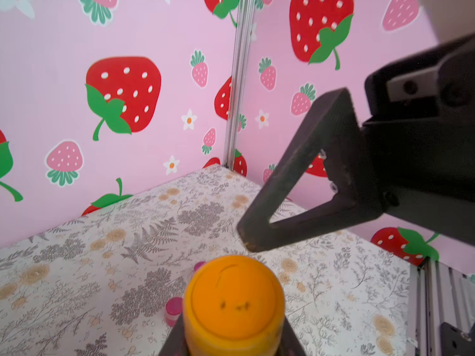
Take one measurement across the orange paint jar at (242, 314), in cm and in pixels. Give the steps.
Actual size ~ 3.0 cm
Edge pixels: (183, 314), (284, 314)
Size in the image = 284 - 183 = 101 px
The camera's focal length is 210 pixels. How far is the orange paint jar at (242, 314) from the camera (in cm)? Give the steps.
Depth = focal length * actual size / size in the image = 210 * 3.0 / 101 = 6.2 cm
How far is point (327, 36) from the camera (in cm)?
54.6
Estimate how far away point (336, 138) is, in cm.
9.6
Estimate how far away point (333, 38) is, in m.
0.539
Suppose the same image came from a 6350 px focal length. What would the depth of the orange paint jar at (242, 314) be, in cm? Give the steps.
Depth = focal length * actual size / size in the image = 6350 * 3.0 / 101 = 188.6 cm
